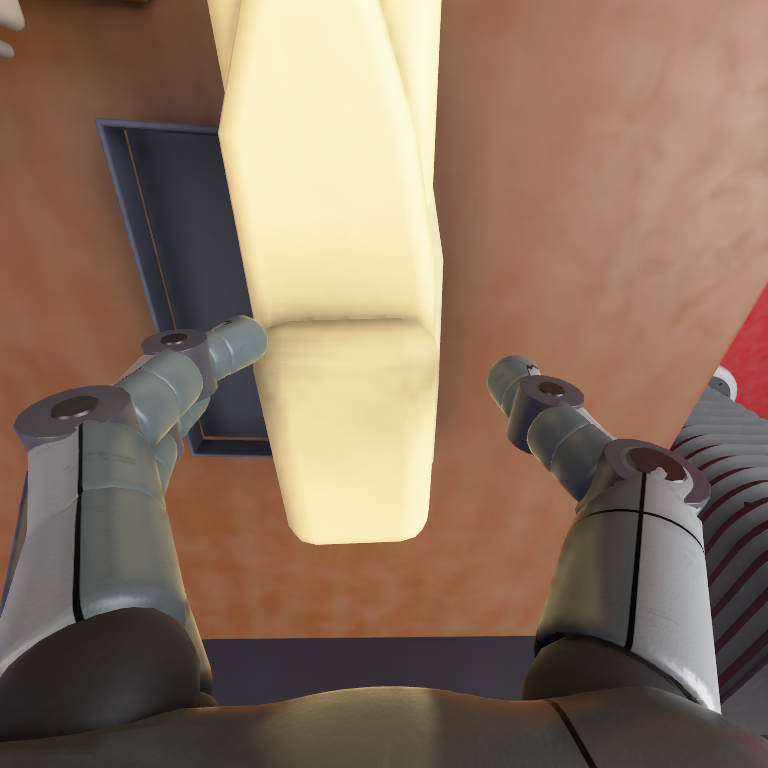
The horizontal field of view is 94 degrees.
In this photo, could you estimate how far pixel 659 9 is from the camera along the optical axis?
16.8 cm

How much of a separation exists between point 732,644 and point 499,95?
86.8 centimetres

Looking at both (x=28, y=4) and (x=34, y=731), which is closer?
(x=34, y=731)

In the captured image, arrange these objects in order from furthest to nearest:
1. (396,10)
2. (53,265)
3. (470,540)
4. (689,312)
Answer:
(470,540) > (689,312) > (53,265) > (396,10)

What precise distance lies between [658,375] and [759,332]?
1331 mm

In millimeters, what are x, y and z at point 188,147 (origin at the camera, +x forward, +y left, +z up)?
(185, 101, 122)

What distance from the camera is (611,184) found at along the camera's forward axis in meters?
0.204

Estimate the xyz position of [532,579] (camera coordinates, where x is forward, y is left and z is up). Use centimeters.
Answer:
(40.1, -16.6, -21.9)

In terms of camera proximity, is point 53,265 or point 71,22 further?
point 53,265

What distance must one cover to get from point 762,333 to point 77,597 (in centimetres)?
167.5

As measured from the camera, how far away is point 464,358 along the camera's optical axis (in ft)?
0.844

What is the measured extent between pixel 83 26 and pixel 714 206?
0.342 metres

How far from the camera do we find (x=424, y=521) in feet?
0.638

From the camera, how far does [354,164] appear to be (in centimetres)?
12.1

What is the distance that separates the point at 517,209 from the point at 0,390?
1.224 feet

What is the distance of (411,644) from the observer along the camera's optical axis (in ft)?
6.242

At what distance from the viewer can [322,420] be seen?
0.491 ft

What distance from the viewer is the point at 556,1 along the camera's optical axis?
0.165 m

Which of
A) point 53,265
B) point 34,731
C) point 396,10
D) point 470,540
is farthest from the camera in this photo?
point 470,540

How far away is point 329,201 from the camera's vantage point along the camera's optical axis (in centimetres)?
12.6

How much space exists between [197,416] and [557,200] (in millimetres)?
219

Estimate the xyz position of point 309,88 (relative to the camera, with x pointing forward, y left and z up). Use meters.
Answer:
(0.110, 0.023, 0.091)

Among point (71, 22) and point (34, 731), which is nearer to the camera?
point (34, 731)
